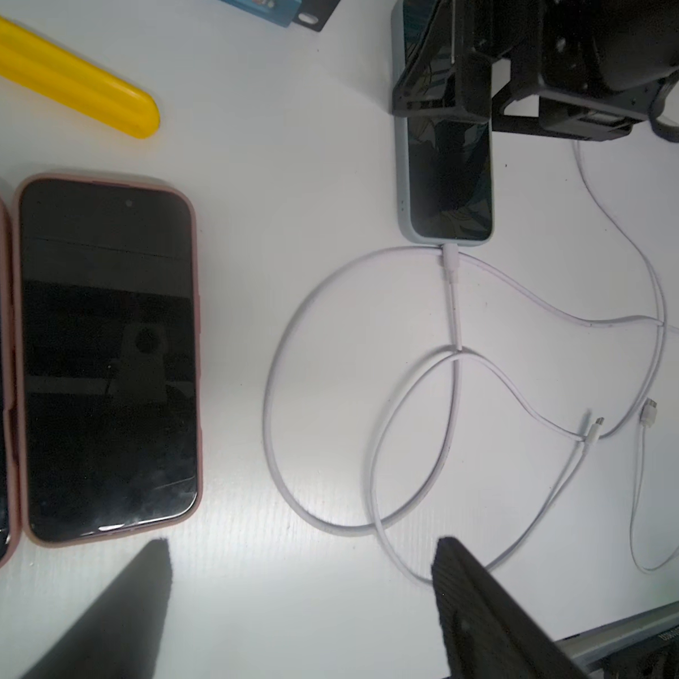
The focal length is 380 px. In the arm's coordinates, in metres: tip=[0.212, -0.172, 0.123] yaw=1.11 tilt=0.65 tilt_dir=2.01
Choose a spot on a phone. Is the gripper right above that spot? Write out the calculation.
Phone: pixel (107, 307)
Spot straight below the gripper: (206, 447)
Error right in the image ≈ -0.047 m
Error up in the image ≈ 0.065 m
Image right, in the arm's axes = (cos(yaw), sin(yaw)) = (cos(1.11), sin(1.11)) = (0.445, 0.896)
Image up, in the arm's axes = (-sin(yaw), cos(yaw)) = (-0.896, 0.445)
Move = error right × image right + error up × image up = -0.047 × (0.445, 0.896) + 0.065 × (-0.896, 0.445) = (-0.079, -0.013) m
Target = tip + move = (0.212, -0.172) + (-0.079, -0.013) = (0.133, -0.185) m
Distance to move = √((-0.079)² + (-0.013)²) = 0.080 m
Lined up (within 0.02 m)? 0.080 ≥ 0.02, so no
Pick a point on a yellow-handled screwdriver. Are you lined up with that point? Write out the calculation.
Yellow-handled screwdriver: pixel (16, 52)
Spot straight below the gripper: (206, 447)
Error right in the image ≈ -0.080 m
Error up in the image ≈ 0.160 m
Image right, in the arm's axes = (cos(yaw), sin(yaw)) = (cos(1.11), sin(1.11)) = (0.445, 0.896)
Image up, in the arm's axes = (-sin(yaw), cos(yaw)) = (-0.896, 0.445)
Move = error right × image right + error up × image up = -0.080 × (0.445, 0.896) + 0.160 × (-0.896, 0.445) = (-0.179, 0.000) m
Target = tip + move = (0.212, -0.172) + (-0.179, 0.000) = (0.033, -0.172) m
Distance to move = √((-0.179)² + 0.000²) = 0.179 m
Lined up (within 0.02 m)? 0.179 ≥ 0.02, so no
